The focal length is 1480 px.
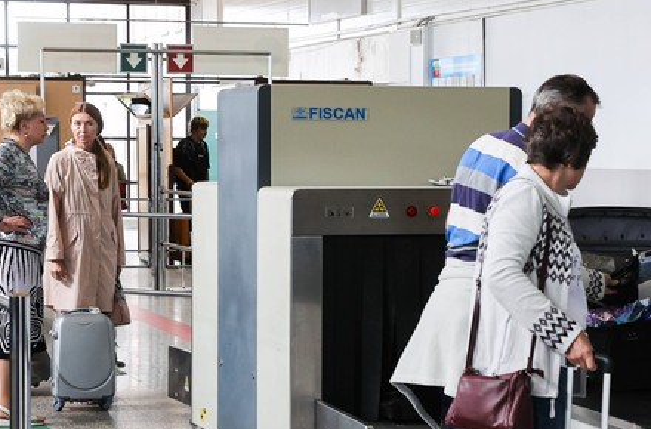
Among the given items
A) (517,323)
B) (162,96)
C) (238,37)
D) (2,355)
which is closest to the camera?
(517,323)

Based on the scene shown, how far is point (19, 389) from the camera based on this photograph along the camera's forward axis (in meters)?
3.84

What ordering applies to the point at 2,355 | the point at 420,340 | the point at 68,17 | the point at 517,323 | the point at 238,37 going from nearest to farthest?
the point at 517,323
the point at 420,340
the point at 2,355
the point at 238,37
the point at 68,17

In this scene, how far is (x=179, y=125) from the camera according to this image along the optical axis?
92.9 ft

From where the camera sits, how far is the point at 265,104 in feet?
20.6

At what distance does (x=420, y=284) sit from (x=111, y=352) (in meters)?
2.38

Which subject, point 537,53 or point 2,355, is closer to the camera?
point 2,355

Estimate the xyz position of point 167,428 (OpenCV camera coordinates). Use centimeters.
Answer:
(-81, 110, 753)

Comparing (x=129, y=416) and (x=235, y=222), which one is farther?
(x=129, y=416)

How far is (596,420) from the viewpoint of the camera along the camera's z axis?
415 centimetres

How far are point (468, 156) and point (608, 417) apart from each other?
0.91 metres

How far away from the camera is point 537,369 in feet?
12.2

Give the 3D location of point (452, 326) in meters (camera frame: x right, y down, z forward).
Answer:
(0.37, 0.33, 4.36)

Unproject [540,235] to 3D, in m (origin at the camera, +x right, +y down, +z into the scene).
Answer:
(0.54, 0.05, 3.73)

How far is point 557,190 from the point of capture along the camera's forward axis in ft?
12.5

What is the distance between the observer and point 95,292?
25.0ft

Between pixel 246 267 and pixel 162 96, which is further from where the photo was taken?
pixel 162 96

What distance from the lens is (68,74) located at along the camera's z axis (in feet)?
50.3

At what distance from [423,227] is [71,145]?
2324mm

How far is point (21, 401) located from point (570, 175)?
1542 mm

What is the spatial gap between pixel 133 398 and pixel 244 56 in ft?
30.0

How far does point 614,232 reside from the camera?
16.8 ft

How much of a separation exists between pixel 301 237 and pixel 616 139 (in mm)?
9360
